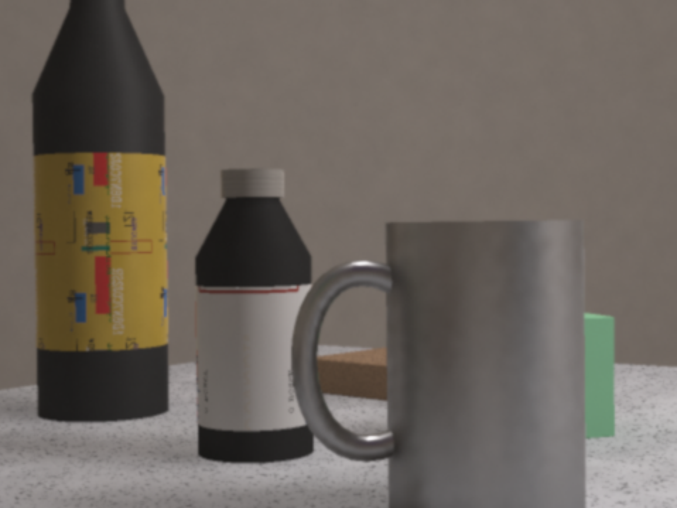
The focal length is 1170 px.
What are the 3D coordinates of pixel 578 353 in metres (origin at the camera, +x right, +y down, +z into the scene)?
(0.087, 0.036, 0.421)

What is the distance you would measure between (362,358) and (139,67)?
23.3 cm

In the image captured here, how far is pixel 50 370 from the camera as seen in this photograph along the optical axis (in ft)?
2.171

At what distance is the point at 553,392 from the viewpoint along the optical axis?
0.409 m

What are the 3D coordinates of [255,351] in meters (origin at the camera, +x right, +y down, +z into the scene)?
(-0.038, 0.044, 0.532)

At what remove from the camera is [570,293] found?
1.361 feet

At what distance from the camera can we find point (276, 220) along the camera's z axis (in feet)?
1.788

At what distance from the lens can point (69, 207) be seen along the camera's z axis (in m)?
0.652

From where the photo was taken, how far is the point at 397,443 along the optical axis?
0.426m

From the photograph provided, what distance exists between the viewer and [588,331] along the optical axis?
1.911ft

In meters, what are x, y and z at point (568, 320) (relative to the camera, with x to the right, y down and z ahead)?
(0.082, 0.024, 0.414)

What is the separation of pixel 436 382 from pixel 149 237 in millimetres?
300

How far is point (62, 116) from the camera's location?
65.2cm

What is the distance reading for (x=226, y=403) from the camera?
53.5 centimetres

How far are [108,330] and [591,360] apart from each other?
10.44 inches

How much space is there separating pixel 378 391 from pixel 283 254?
20.9cm

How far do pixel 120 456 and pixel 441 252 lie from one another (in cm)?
22.5
